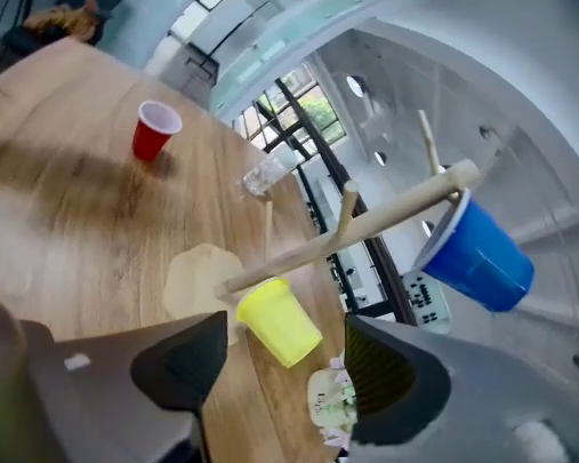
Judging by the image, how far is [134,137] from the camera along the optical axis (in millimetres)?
199

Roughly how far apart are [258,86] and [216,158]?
1560 millimetres

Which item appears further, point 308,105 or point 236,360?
point 308,105

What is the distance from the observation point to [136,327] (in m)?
0.139

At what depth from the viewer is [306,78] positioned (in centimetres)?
406.6

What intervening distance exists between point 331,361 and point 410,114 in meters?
5.562

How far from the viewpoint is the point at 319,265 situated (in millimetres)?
602

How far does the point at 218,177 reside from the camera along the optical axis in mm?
375

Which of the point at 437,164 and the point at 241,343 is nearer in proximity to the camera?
the point at 437,164

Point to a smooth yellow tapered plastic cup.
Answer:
[280, 321]

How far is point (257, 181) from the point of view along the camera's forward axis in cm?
42.6

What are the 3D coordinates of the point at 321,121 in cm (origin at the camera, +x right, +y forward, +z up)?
(119.4, 563.4, 402.2)

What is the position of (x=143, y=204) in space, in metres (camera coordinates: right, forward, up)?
(-0.216, 0.206, 0.041)

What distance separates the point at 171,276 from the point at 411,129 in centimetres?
604.8

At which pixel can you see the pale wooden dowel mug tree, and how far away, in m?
[375,225], 0.130 m

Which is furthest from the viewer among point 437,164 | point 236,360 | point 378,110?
point 378,110

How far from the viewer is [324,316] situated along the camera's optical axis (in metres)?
0.477

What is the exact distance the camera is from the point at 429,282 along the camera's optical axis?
5.485m

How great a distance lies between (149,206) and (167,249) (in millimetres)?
74
